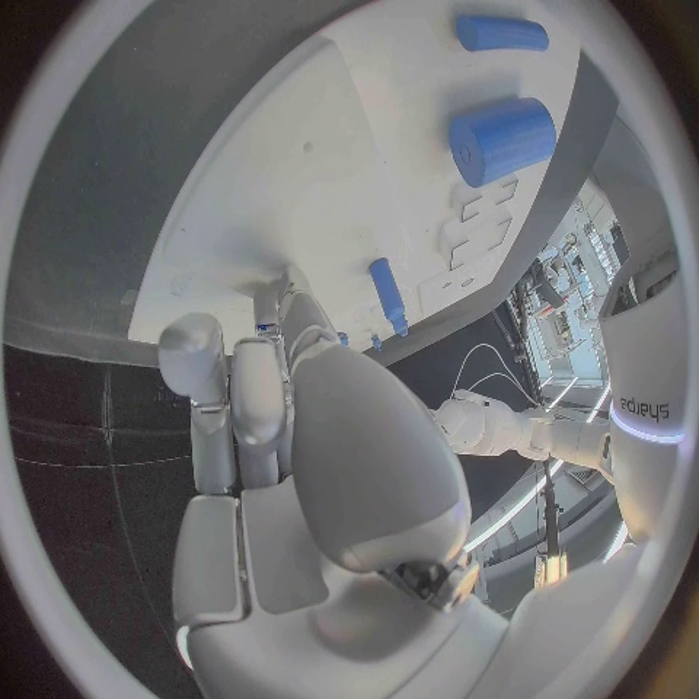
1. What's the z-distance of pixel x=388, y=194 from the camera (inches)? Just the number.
4
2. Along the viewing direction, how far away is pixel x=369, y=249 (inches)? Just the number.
5
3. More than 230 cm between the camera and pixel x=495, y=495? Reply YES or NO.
NO
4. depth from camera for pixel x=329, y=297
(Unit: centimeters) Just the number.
18
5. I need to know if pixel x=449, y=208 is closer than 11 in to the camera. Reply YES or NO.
YES
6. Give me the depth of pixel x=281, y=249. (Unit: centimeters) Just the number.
11
